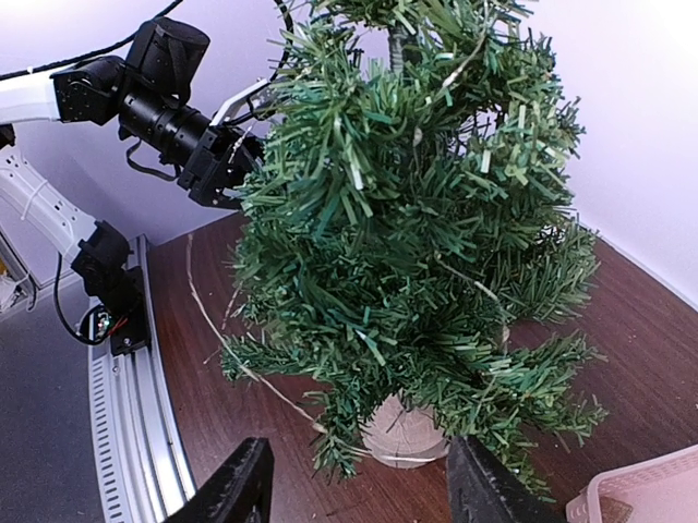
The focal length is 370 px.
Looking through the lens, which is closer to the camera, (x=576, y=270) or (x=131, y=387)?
(x=576, y=270)

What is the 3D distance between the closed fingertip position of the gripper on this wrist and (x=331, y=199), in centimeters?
7.4

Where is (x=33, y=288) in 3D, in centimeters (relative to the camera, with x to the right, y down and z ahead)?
(-68.4, 6.2, 57.9)

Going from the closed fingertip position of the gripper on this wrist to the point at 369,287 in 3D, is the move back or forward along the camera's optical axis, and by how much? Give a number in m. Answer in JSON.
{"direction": "forward", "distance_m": 0.086}

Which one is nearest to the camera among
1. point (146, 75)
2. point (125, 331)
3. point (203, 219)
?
point (146, 75)

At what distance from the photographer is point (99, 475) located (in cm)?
32.2

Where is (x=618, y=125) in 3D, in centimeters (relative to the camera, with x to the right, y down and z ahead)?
(42.6, -21.5, 46.4)

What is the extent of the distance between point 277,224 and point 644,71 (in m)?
0.568

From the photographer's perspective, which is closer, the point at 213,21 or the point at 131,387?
the point at 131,387

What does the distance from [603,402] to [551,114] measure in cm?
39.2

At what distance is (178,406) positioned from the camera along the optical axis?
0.401 meters

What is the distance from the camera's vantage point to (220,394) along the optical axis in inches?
16.29

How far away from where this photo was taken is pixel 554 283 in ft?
0.669

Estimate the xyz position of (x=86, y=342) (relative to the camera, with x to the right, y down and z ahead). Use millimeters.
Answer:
(-433, 135, 480)

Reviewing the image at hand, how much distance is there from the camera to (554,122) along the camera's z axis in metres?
0.100

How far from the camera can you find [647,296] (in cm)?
44.2

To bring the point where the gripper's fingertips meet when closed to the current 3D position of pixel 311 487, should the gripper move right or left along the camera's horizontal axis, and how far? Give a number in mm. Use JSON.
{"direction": "left", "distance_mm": 45}

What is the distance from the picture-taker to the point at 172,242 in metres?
0.668

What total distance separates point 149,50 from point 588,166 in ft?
2.188

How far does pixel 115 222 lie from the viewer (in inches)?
25.76

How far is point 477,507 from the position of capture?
0.072 meters

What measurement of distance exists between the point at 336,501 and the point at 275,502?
6.2 cm

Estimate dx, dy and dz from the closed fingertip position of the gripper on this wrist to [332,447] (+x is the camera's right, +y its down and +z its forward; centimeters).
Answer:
(-1.2, 3.5, 6.9)

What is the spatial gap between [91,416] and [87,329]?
0.593 ft

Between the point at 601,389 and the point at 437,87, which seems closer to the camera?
the point at 437,87

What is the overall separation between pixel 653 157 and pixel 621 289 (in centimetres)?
21.5

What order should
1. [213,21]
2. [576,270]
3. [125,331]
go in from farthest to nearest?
[213,21]
[125,331]
[576,270]
